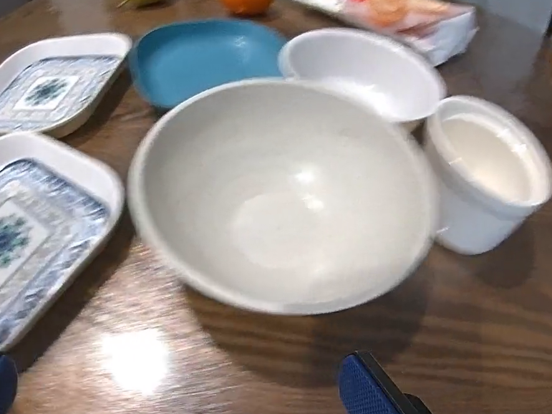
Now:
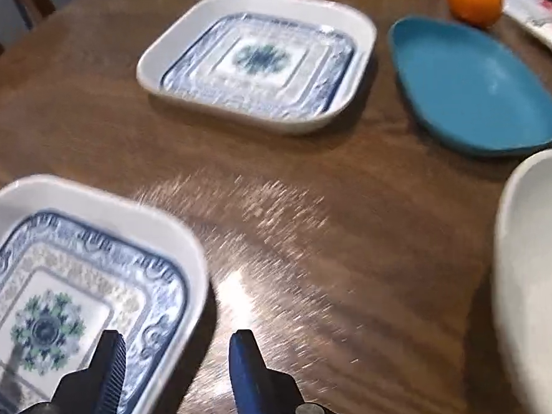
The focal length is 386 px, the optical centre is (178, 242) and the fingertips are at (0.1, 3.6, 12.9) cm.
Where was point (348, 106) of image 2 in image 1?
[92, 110]
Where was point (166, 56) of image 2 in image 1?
out of view
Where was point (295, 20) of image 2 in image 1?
[79, 55]
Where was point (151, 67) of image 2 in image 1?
out of view
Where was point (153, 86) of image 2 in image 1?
out of view
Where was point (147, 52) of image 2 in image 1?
out of view
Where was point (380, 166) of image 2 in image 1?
[113, 146]
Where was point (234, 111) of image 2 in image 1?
[17, 134]
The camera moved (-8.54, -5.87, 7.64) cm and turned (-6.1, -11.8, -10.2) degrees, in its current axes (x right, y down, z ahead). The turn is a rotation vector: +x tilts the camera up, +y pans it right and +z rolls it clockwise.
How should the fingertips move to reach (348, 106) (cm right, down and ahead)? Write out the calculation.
Same point in image 1: (92, 110)
Lens distortion: too large to triangulate
Estimated depth: about 21.5 cm
Right of the camera: about 10.7 cm
Down from the camera: about -8.5 cm
From the fingertips = (right, down, depth) - fingertips = (10.7, -8.5, 21.5) - (0.1, 3.6, 12.9) = (10.6, -12.1, 8.6) cm
Between the fingers? no
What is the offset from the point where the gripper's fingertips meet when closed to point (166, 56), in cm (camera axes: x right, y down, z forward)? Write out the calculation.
Same point in image 1: out of view, so can't triangulate
Estimated depth: about 26.0 cm
Right of the camera: about -0.8 cm
Down from the camera: about -13.6 cm
From the fingertips = (right, down, depth) - fingertips = (-0.8, -13.6, 26.0) - (0.1, 3.6, 12.9) = (-0.9, -17.2, 13.1) cm
Between the fingers? no
